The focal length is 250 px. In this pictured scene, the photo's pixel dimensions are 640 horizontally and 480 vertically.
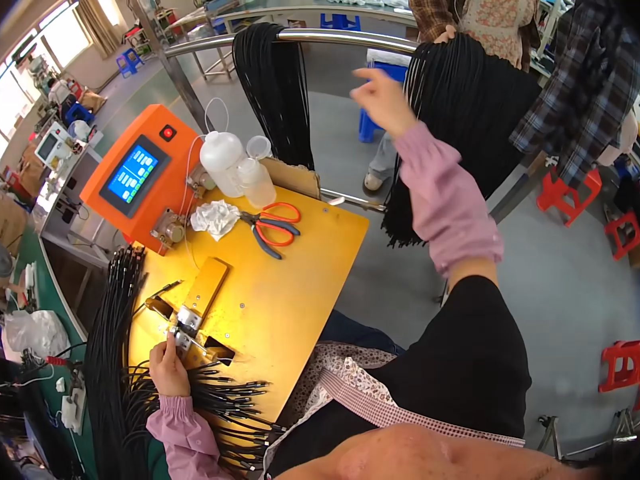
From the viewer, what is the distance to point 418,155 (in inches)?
10.84

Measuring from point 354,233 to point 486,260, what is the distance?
22.6cm

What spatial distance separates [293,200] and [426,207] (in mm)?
265

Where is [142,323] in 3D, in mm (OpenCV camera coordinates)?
(-373, 175, 396)

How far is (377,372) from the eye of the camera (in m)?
0.234

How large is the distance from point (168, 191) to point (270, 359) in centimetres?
35.8

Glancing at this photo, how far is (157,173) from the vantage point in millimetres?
371

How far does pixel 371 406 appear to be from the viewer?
0.200 meters

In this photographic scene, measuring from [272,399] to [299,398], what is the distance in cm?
13.9

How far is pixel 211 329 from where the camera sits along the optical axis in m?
0.380

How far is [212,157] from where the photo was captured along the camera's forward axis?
0.378 m

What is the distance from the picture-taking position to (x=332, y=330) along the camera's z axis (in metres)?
0.604

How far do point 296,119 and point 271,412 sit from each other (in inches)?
31.38

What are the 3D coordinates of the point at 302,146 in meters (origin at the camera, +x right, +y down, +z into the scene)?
(-0.061, -0.328, 0.818)

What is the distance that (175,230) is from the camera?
414 mm

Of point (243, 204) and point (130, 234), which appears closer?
point (130, 234)

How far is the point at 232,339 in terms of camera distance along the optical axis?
37.1 centimetres

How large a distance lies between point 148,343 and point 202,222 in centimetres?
28.0

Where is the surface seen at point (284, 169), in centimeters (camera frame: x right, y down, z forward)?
(-6.4, -12.7, 43.2)
